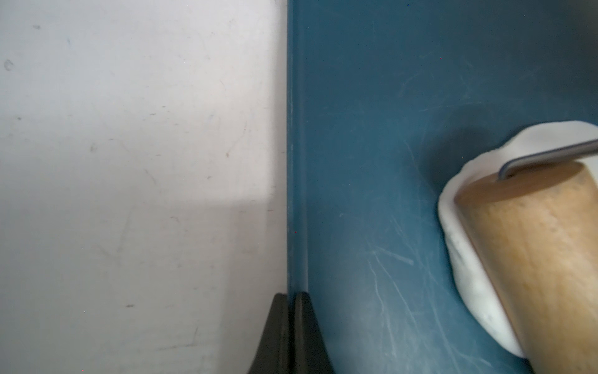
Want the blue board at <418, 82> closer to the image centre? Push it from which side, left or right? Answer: right
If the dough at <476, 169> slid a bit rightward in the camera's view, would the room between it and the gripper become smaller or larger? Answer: larger
